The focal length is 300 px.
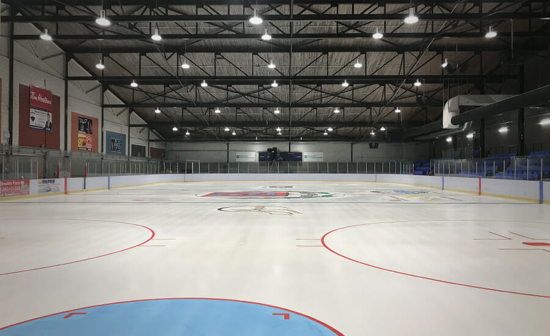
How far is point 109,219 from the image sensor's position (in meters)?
8.87

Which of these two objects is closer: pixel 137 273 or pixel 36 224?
pixel 137 273

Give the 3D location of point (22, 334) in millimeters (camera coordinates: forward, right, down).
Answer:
(2551, -2140, 1410)

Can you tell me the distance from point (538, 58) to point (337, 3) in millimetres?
17901

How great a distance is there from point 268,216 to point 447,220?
5131 mm

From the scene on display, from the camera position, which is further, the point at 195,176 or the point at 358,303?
the point at 195,176

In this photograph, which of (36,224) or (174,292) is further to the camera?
(36,224)

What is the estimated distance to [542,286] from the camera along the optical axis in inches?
146

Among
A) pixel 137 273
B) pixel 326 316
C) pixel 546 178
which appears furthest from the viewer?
pixel 546 178

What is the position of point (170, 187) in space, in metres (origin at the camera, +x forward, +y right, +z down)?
(25.02, -8.65, 1.60)

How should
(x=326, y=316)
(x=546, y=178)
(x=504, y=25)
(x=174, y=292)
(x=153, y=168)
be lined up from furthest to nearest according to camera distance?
(x=153, y=168) > (x=504, y=25) > (x=546, y=178) > (x=174, y=292) > (x=326, y=316)

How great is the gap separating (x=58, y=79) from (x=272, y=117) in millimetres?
21615

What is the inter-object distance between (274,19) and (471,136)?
25331 mm

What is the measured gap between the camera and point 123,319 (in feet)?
9.24

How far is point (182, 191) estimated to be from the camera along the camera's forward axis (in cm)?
2028

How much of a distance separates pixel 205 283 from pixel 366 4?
1775 centimetres

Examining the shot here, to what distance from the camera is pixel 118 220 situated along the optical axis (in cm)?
855

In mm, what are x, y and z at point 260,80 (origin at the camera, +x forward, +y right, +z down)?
(22203, -1104, -6464)

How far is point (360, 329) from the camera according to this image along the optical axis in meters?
2.67

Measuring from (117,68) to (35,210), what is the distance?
18.6 metres

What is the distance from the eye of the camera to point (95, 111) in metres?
28.0

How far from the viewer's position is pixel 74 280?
3918mm

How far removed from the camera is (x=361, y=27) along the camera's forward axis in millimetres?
18344
